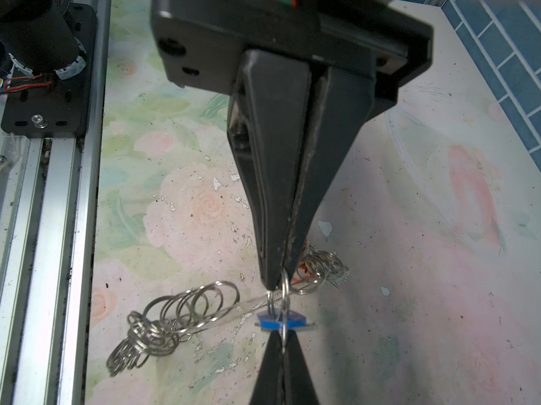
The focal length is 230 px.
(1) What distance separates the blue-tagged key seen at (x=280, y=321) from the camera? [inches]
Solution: 3.5 inches.
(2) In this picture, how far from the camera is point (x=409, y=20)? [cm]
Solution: 7.9 centimeters.
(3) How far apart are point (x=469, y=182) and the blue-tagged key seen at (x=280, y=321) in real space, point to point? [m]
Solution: 0.427 meters.
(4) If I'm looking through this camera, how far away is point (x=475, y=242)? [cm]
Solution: 31.7 centimeters.
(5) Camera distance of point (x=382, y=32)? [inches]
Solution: 3.1 inches.
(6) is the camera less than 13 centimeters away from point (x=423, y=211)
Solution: Nope.
